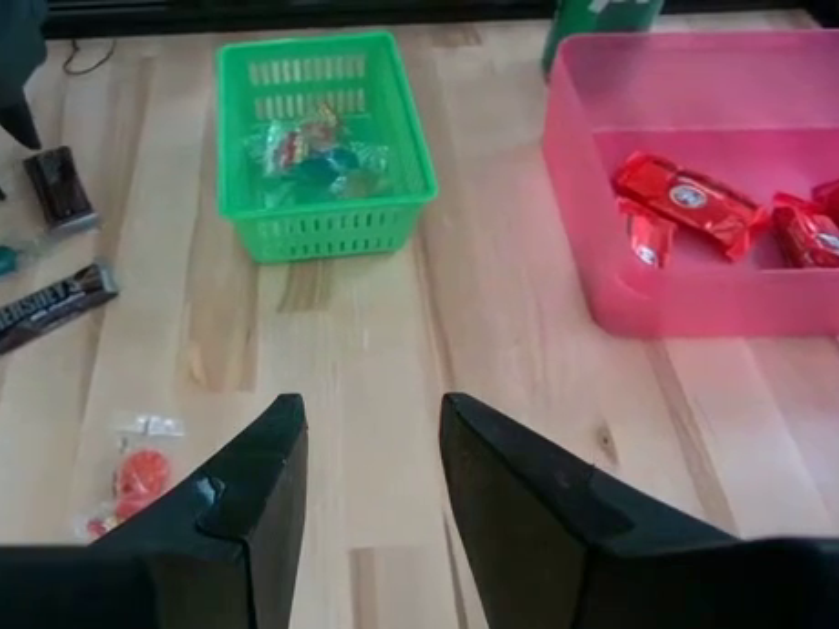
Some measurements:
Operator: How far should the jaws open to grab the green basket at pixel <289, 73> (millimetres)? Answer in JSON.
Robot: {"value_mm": 112}
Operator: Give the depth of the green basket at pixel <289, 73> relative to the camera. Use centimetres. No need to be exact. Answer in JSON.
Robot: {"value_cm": 39}
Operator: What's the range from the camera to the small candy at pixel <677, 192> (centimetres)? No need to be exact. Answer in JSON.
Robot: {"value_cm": 35}
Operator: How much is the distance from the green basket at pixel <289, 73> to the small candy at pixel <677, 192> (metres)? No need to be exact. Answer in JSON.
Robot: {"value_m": 0.25}
